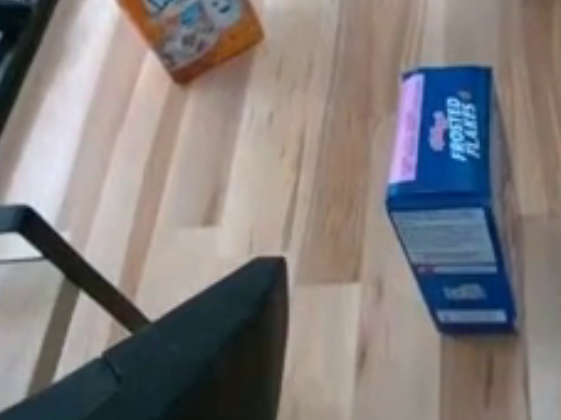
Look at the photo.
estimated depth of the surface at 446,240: 0.327 meters.
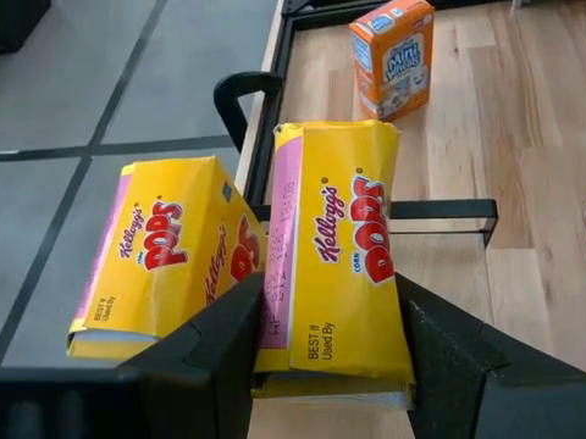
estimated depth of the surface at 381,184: 0.096 meters.
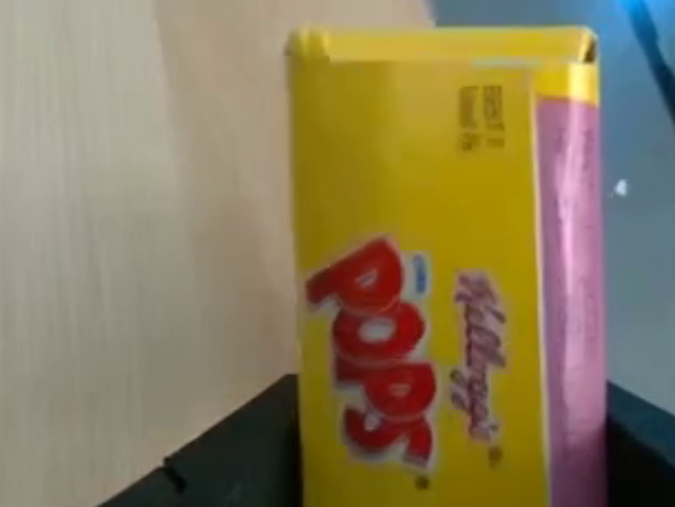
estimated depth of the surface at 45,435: 0.187 meters.
